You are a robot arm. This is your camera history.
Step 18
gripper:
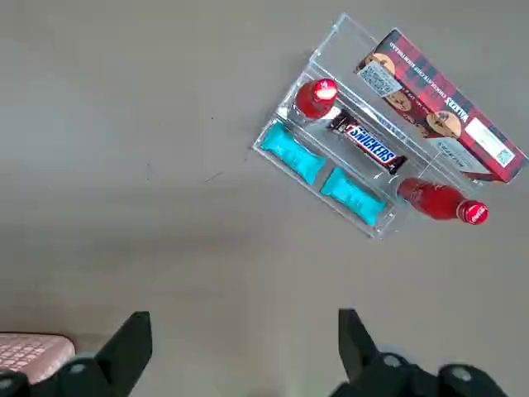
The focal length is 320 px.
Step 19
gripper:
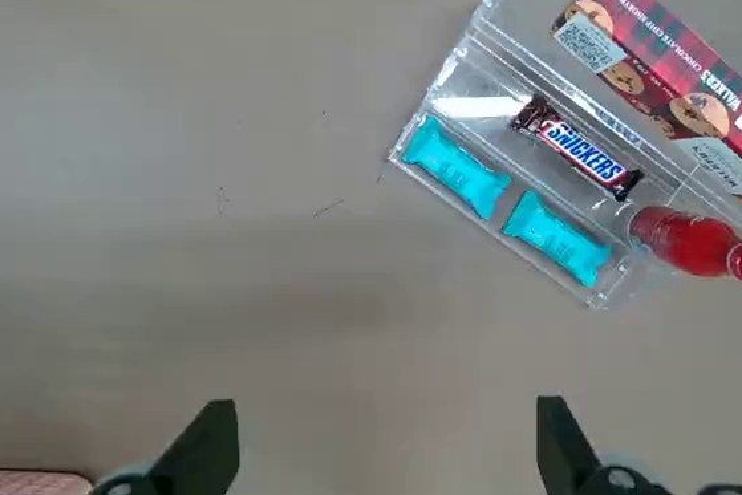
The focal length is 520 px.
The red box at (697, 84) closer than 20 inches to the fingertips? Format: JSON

{"value": true}

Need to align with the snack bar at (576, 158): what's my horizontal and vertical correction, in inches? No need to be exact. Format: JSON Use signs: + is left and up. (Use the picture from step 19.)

{"left_in": -6, "up_in": 3}

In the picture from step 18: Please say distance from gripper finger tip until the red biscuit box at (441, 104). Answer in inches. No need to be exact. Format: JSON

{"value_in": 14}

